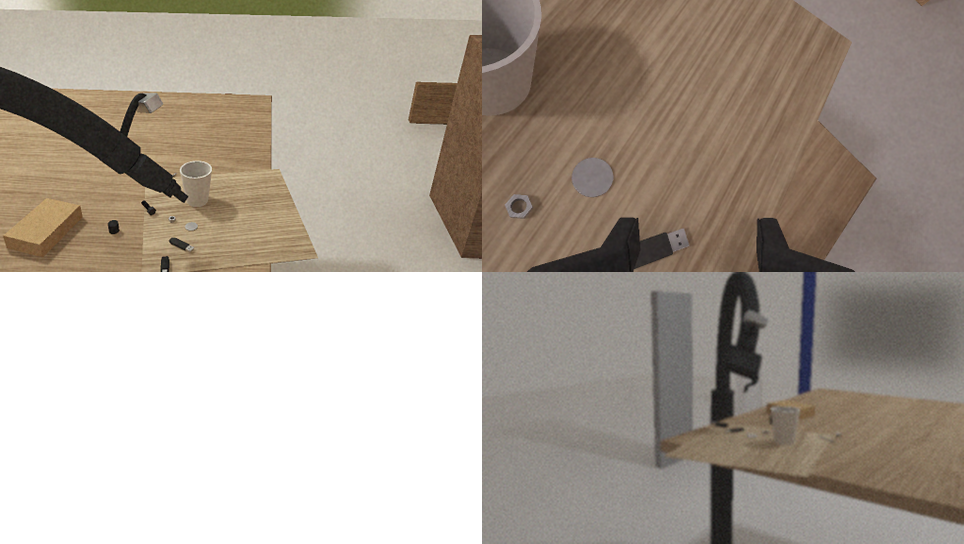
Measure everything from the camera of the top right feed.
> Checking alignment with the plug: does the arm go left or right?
Left, as far as I can tell.
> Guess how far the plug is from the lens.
It's 25.8 centimeters away.
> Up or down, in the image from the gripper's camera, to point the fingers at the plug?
Nudge it down.
